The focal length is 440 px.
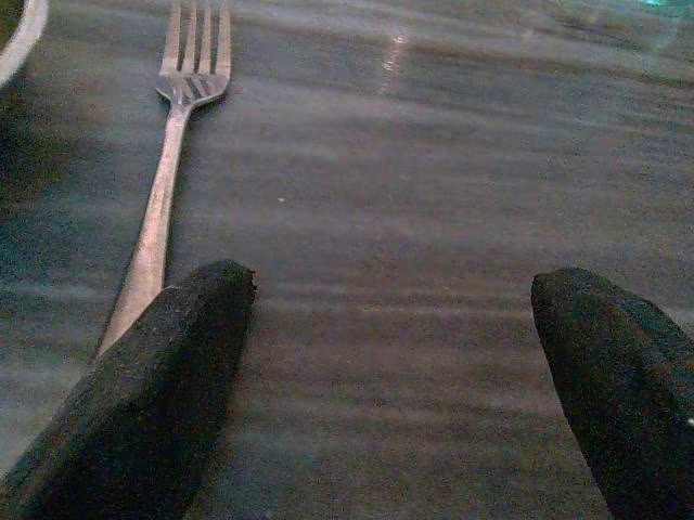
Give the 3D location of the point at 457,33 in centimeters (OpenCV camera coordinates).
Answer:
(4.9, -10.1, 20.1)

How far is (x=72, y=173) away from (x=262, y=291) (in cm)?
6.4

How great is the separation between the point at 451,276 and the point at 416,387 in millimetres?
33

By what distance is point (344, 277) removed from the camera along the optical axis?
11.4 cm

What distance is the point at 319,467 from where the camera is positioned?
0.286 ft

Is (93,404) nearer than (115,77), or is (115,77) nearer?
(93,404)

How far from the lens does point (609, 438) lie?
0.072 metres

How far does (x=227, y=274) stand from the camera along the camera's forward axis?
0.300 feet

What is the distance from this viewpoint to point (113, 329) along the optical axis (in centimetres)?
9.6

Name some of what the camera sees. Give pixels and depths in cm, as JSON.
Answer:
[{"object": "fork", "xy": [163, 217], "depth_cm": 11.2}]

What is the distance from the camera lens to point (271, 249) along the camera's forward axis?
116 mm

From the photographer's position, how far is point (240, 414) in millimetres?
89

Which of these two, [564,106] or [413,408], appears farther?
[564,106]

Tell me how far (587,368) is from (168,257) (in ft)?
0.313

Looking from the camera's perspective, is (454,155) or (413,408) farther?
(454,155)

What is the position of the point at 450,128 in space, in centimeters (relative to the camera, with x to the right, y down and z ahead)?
(3.6, -4.5, 15.9)

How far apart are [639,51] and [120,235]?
0.806 ft

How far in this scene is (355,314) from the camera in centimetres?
10.8
